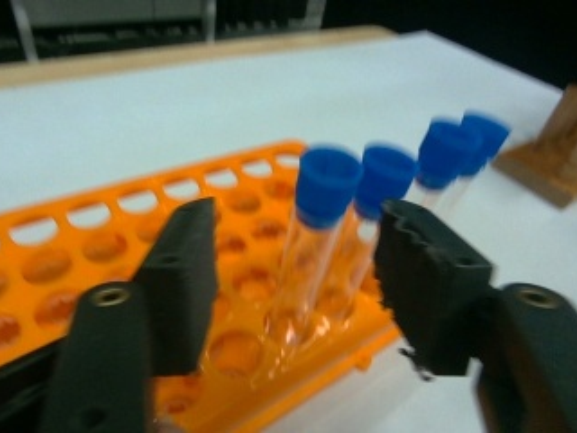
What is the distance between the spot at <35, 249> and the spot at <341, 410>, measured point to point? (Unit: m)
around 0.147 m
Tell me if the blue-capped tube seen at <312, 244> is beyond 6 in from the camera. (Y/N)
N
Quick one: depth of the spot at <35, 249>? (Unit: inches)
around 6.0 in
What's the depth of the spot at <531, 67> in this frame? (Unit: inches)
around 37.7 in
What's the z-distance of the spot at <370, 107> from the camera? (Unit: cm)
around 41.4 cm
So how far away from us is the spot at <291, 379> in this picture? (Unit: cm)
around 13.6 cm
